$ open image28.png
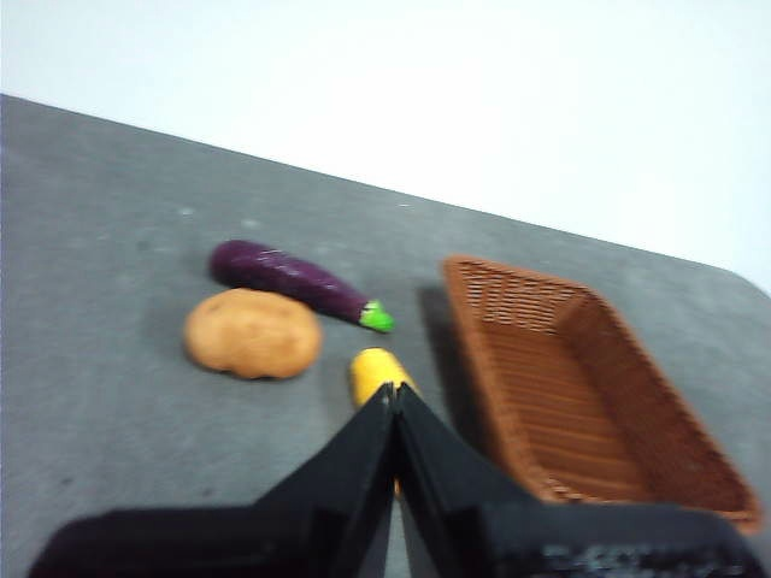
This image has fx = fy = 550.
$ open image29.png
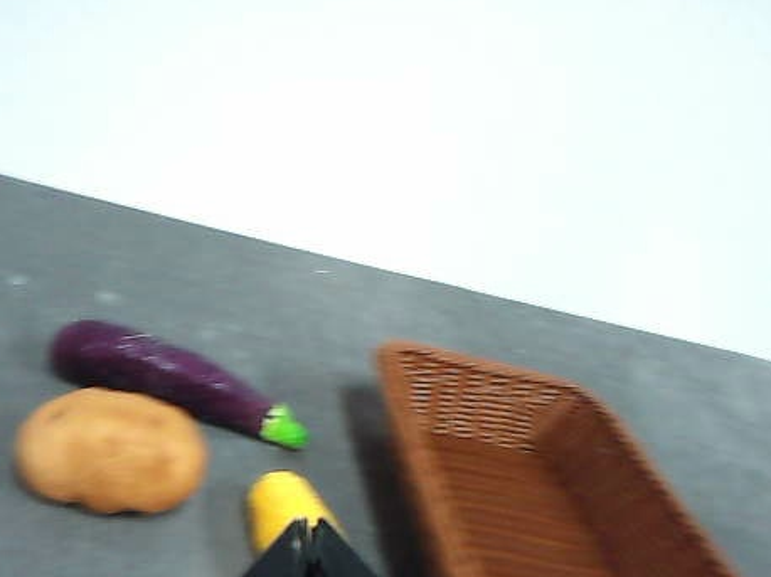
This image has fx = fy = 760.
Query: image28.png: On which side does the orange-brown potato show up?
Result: Left.
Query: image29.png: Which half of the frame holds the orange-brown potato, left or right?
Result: Left.
